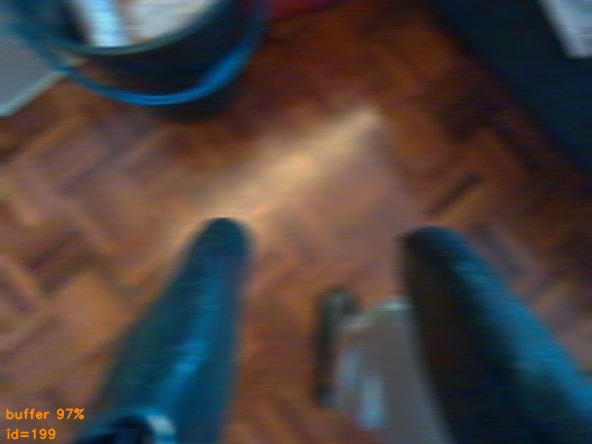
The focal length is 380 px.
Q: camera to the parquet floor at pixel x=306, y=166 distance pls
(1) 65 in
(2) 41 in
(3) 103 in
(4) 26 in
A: (4) 26 in
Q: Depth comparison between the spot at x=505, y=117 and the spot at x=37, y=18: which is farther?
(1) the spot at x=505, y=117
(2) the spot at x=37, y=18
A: (1) the spot at x=505, y=117
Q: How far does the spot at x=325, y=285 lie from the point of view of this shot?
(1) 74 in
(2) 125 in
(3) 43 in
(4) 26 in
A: (4) 26 in
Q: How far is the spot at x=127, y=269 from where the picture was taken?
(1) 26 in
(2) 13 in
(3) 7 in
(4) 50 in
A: (1) 26 in
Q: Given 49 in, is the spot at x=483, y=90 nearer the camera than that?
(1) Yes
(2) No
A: (1) Yes
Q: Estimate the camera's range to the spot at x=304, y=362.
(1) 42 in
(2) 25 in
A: (2) 25 in
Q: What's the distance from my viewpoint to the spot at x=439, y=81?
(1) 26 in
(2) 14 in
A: (1) 26 in
